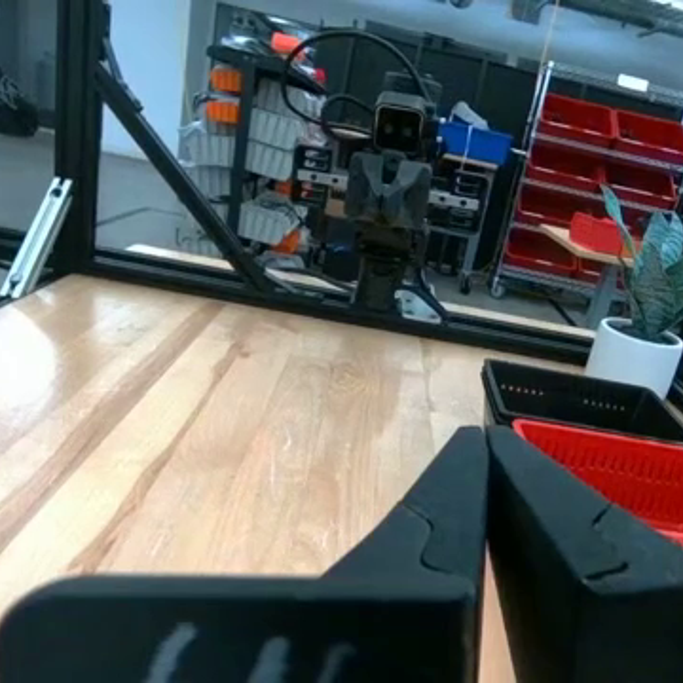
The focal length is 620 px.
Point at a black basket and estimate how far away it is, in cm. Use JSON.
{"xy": [530, 391], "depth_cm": 54.2}
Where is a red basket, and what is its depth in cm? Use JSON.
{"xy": [678, 486], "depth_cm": 42.0}
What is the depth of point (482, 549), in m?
0.064
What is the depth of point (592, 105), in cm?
412.6
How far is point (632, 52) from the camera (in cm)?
429.0
